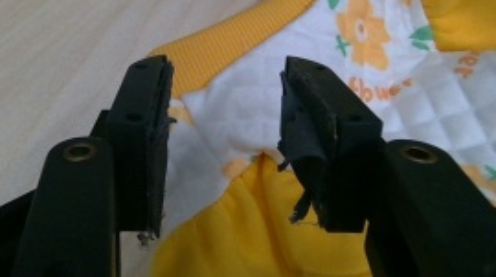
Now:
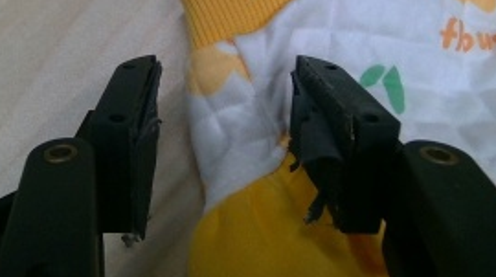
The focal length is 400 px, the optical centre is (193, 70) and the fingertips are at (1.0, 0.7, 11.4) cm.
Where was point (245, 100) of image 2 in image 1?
[191, 143]
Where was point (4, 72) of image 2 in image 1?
[4, 132]
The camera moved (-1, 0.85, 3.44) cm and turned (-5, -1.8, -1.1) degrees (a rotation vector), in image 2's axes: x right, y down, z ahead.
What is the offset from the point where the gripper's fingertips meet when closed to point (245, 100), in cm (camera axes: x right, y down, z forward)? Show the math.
Match in image 1: (191, 143)
Lens distortion: small
With the camera's turn undone = (191, 143) rotated by (5, 1.8, 1.1) degrees = (202, 107)
Shift in x = 202 - 245 = -43 px
Pixels from centre = 202 - 193 = 9 px
Depth = (focal length × move right - pixels from centre × move ahead) / shift = (400 × (-1) - 9 × 3.44) / (-43) = (-400 - 30.96) / (-43) = -430.96 / (-43) = 10.0 cm
Right of the camera = (x - centre x) × depth / focal length = (245 - 193) × 10.0 / 400 = 1.3 cm
Down from the camera = (y - centre y) × depth / focal length = (100 - 70) × 10.0 / 400 = 0.8 cm
From the fingertips = (right, down, depth) - fingertips = (1.3, 0.8, 10.0) - (1.0, 0.7, 11.4) = (0.3, 0.1, -1.4) cm
Between the fingers? yes
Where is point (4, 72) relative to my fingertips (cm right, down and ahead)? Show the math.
Match in image 1: (4, 132)
Lens distortion: small
With the camera's turn undone = (4, 132) rotated by (5, 1.8, 1.1) degrees = (20, 93)
Shift in y = 93 - 72 = 21 px
Pixels from centre = 93 - 70 = 23 px
Depth = (focal length × move down - pixels from centre × move ahead) / shift = (400 × 0.85 - 23 × 3.44) / 21 = (340 - 79.12) / 21 = 260.88 / 21 = 12.4 cm
Right of the camera = (x - centre x) × depth / focal length = (4 - 193) × 12.4 / 400 = -5.9 cm
Down from the camera = (y - centre y) × depth / focal length = (72 - 70) × 12.4 / 400 = 0.1 cm
From the fingertips = (right, down, depth) - fingertips = (-5.9, 0.1, 12.4) - (1.0, 0.7, 11.4) = (-6.9, -0.6, 1.0) cm
Between the fingers? no
